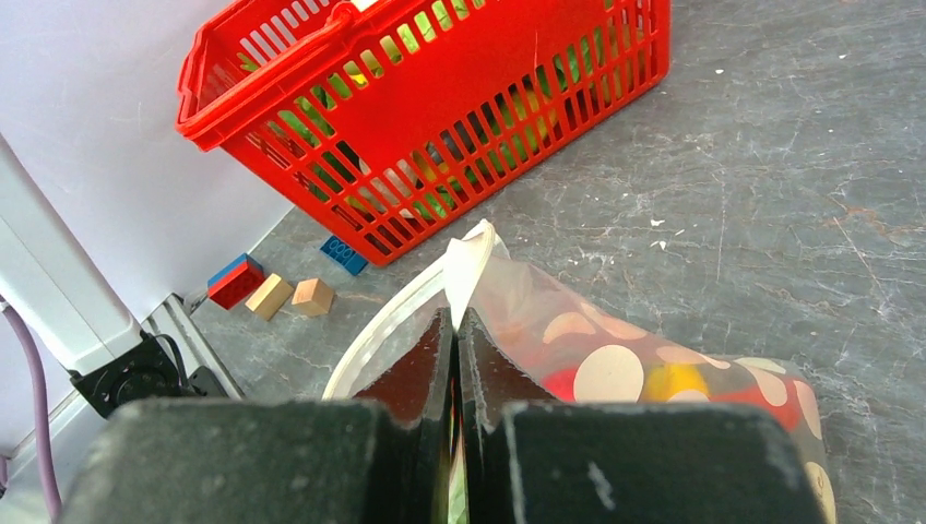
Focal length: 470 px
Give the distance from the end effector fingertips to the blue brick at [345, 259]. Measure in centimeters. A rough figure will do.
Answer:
41 cm.
